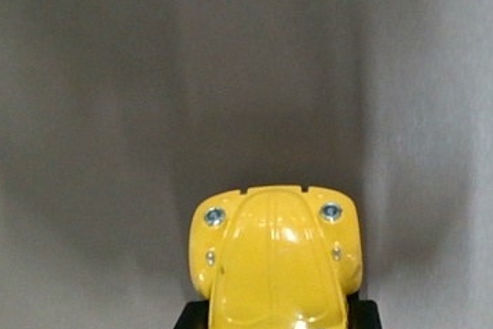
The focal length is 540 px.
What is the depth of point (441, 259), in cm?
15.5
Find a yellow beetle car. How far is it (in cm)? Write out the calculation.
Location: (276, 260)
Endpoints: (210, 322), (346, 322)
Size in the image = 346 - 210 = 136 px
Actual size ≈ 3.2 cm
Distance = focal length · actual size / size in the image = 540 · 3.2 / 136 = 12.7 cm
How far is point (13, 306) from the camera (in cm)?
16.3
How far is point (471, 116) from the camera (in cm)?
14.7
